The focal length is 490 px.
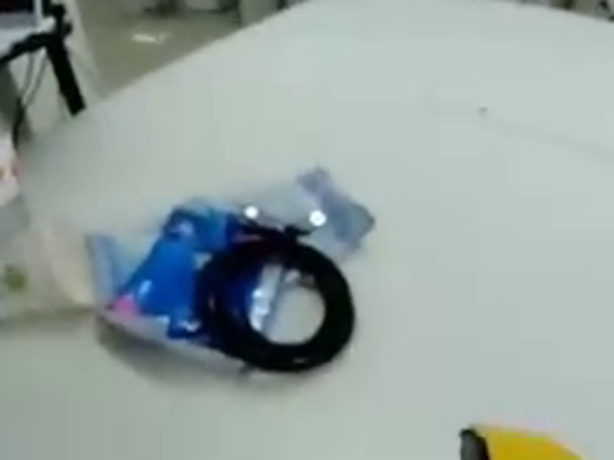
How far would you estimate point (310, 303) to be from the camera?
0.345m

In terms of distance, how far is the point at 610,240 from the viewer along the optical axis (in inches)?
14.42

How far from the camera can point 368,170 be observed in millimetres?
473

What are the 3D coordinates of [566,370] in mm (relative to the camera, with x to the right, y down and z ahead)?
(172, 91, 282)

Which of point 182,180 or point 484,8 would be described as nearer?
point 182,180

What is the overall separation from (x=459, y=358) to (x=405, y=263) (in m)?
0.094

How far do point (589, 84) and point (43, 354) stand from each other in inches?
28.27

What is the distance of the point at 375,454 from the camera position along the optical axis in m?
0.256

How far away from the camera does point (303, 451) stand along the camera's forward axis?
261mm

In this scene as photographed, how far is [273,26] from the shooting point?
2.923 ft

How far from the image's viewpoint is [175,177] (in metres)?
0.492

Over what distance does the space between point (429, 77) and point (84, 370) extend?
54.5 cm

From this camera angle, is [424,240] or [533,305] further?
[424,240]

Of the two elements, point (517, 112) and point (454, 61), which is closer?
point (517, 112)

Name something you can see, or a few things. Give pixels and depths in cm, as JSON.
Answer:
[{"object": "cup", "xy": [17, 282], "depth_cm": 31.3}]

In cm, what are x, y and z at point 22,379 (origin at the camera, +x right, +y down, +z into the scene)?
(-19.8, 11.2, 30.0)

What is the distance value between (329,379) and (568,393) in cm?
15.5

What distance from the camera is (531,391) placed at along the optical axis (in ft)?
0.900
